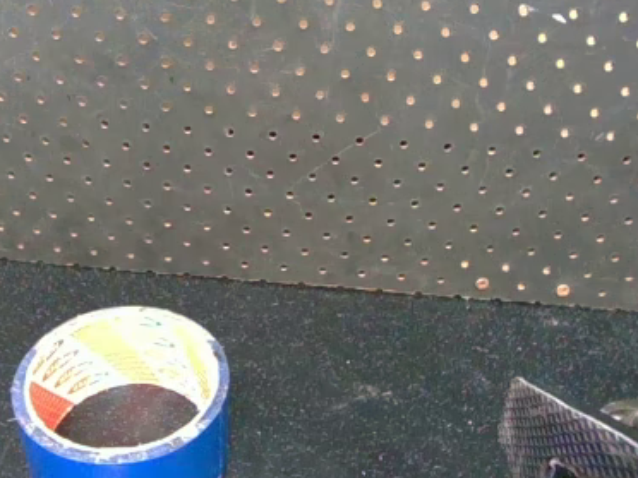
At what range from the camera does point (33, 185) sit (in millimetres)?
344

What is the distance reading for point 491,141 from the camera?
336 millimetres

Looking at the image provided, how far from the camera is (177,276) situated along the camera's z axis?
37.6cm

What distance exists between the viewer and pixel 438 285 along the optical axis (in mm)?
382

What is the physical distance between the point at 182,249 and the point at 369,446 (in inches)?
6.73

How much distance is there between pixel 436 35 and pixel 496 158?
3.20 inches

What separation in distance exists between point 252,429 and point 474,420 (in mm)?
113

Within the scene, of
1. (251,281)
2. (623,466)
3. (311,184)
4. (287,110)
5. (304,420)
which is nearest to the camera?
(623,466)

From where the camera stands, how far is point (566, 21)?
0.999 ft

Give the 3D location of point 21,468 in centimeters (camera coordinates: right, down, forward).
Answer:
(-13.6, 10.6, 24.4)

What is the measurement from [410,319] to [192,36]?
8.46 inches

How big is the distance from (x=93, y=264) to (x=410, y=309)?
0.215 meters

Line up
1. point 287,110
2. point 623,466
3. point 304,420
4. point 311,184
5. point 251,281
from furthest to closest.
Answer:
point 251,281 > point 311,184 > point 287,110 > point 304,420 > point 623,466

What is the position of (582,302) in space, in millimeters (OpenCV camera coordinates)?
(168, 40, 390)

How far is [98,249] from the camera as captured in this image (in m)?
0.366

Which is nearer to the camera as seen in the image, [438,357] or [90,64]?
[90,64]

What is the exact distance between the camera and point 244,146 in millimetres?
333

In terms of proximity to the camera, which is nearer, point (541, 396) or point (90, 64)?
point (541, 396)

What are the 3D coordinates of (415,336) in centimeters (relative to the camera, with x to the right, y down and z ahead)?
(5.7, 5.8, 35.1)

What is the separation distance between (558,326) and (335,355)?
0.146m

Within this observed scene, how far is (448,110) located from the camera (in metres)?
0.326

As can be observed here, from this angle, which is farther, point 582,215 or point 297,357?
point 582,215

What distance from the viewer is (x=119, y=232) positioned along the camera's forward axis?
361 millimetres
